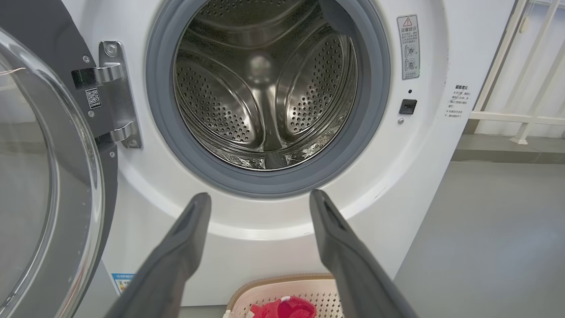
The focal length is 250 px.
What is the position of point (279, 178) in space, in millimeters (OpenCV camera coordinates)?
(-6, 32, 397)

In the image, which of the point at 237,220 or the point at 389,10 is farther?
the point at 237,220

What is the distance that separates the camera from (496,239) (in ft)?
2.590

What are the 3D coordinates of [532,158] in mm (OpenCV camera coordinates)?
(1101, -3, 1117)

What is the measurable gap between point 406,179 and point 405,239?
0.140 m

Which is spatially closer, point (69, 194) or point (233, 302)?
point (69, 194)

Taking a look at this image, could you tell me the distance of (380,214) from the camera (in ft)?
1.413

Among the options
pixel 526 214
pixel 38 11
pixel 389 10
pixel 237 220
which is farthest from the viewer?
pixel 526 214

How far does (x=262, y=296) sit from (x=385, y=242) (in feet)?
0.791

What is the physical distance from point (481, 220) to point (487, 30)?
796 millimetres

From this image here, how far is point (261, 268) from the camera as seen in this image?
1.505 feet

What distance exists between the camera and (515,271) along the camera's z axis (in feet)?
2.227

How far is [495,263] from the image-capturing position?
698 mm

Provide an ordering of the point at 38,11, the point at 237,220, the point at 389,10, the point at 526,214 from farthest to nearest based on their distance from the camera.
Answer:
the point at 526,214, the point at 237,220, the point at 389,10, the point at 38,11

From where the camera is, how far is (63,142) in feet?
0.551

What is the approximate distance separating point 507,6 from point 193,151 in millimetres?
434

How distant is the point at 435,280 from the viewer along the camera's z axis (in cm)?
62.8

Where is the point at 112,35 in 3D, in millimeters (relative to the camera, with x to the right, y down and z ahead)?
(-187, -136, 256)

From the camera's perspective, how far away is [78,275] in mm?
181

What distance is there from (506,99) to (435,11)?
1.141 m

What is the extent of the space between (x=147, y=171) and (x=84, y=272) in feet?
0.590

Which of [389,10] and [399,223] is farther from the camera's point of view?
[399,223]

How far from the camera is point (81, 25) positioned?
233 mm
